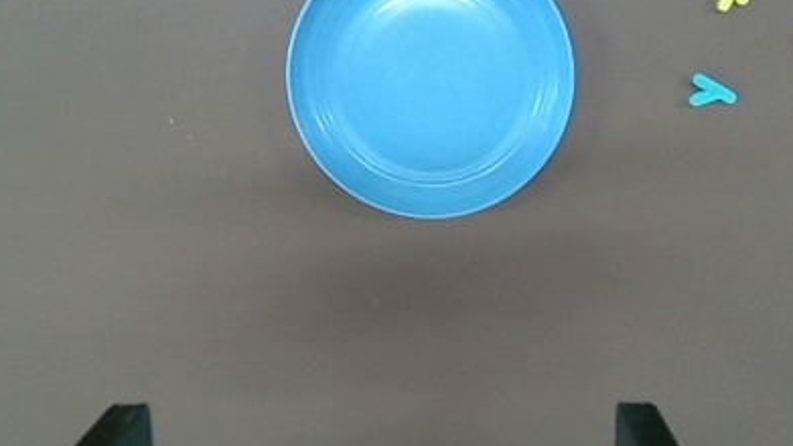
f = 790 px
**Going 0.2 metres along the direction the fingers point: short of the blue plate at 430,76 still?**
yes

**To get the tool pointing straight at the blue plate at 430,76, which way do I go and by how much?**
0.01 metres right / 0.06 metres up

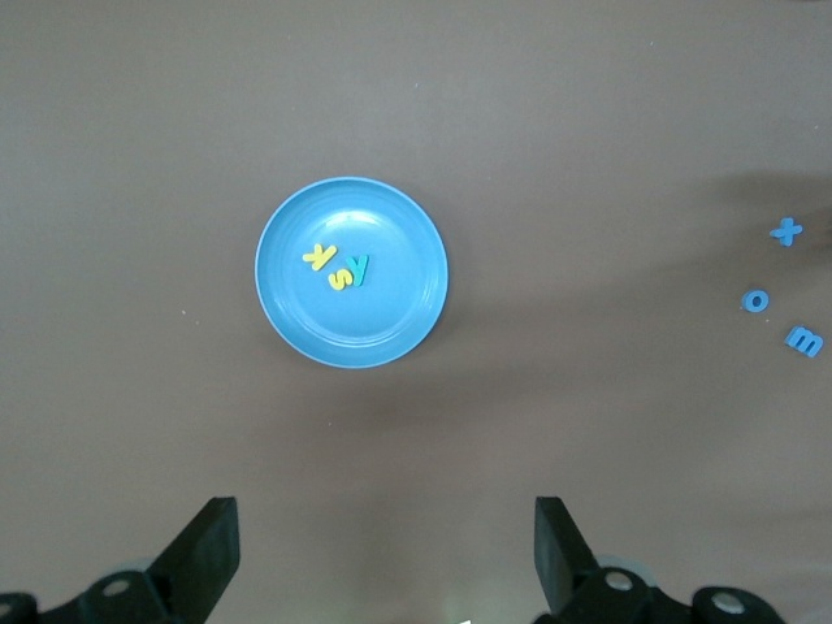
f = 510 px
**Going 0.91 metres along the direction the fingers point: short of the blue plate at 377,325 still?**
no

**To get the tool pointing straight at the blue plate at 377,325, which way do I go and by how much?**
0.04 metres left / 0.02 metres up

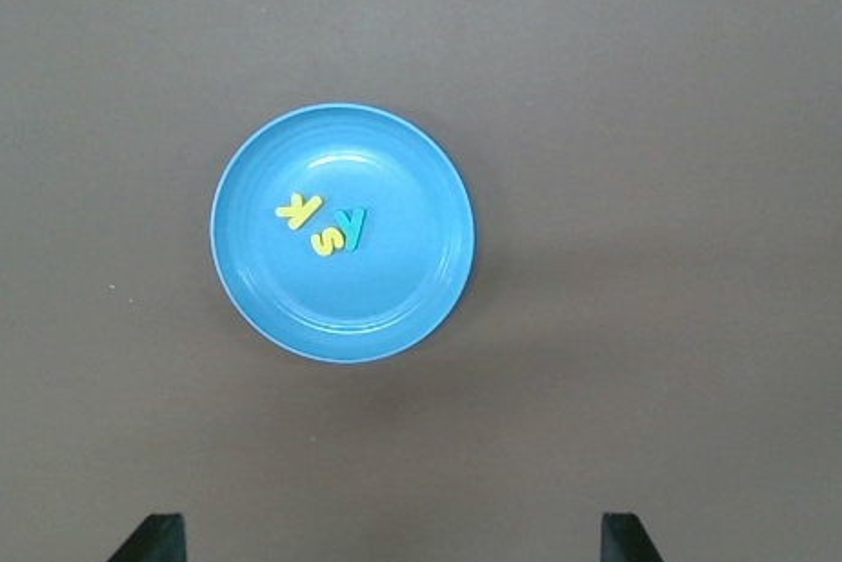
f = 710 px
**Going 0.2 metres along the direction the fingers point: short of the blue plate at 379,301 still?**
yes

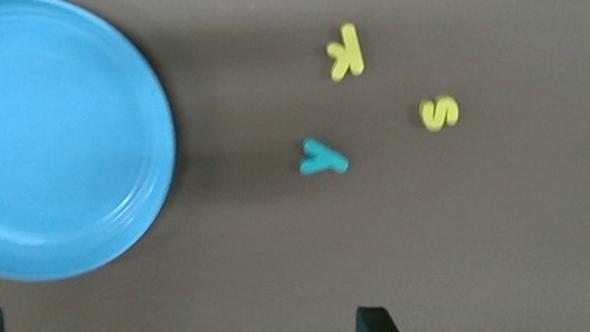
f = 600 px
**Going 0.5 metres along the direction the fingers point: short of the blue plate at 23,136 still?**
no

